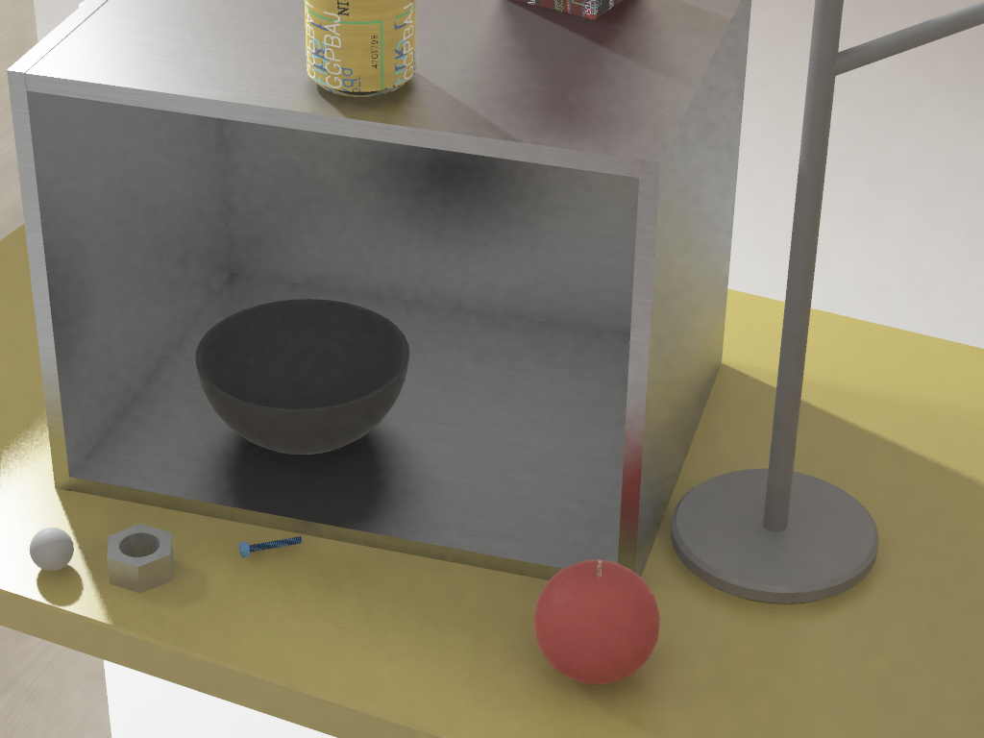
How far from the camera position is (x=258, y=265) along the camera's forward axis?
5.330ft

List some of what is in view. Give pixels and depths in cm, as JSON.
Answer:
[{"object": "ball", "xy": [51, 549], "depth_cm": 132.3}, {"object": "bolt", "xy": [267, 545], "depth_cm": 135.5}]

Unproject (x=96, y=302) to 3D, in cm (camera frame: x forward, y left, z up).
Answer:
(140.3, 25.6, 4.3)

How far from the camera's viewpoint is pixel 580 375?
4.982 feet

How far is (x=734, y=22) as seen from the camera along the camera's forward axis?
1.349 meters

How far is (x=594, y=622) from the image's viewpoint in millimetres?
1216

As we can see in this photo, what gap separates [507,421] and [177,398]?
8.98 inches

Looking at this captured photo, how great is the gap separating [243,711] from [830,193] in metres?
1.525

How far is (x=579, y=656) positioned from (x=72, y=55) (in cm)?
46.0

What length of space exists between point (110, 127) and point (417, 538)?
1.073 ft

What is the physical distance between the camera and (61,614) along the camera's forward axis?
1.308 m

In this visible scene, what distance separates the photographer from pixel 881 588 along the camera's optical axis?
4.384 feet

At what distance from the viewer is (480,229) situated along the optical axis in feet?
5.097

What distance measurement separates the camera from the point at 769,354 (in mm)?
1567

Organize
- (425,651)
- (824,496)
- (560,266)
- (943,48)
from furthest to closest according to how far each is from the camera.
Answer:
(943,48)
(560,266)
(824,496)
(425,651)

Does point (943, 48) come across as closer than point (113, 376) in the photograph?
No

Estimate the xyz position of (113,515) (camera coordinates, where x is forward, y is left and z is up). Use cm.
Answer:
(138.9, 24.3, -9.4)
